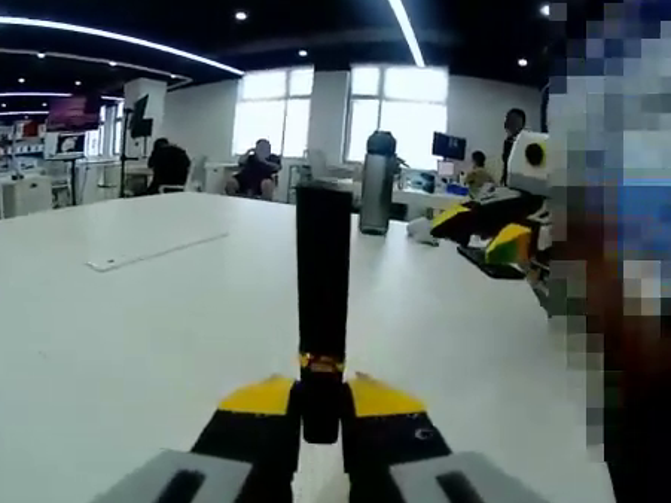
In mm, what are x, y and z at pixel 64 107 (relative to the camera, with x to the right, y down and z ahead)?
(-2565, -1318, 1894)

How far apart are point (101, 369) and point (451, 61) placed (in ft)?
16.80

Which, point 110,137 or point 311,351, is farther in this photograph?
point 110,137

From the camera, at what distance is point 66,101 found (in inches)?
74.32

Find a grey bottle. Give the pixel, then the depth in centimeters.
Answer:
(375, 186), 68.9 centimeters

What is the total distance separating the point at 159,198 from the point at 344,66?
182.51 inches

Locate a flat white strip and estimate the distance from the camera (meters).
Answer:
(156, 249), 0.471 meters

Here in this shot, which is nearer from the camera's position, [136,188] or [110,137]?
[136,188]

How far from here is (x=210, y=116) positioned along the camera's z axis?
5345 millimetres

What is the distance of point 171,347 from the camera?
0.24 metres

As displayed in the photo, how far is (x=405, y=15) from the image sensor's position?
8.033 feet

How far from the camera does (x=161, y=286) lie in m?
0.35

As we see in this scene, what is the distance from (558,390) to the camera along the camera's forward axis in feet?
0.68

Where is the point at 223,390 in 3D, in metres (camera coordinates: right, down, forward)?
(-0.079, 0.103, 0.203)

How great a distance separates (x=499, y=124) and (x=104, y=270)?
4740 mm

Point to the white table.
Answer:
(17, 344)

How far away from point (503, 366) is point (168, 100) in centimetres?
724.6

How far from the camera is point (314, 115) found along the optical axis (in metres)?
4.89

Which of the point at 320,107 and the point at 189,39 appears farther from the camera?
the point at 320,107

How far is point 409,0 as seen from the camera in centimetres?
252.5

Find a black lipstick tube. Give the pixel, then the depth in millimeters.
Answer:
[323, 286], 92 millimeters
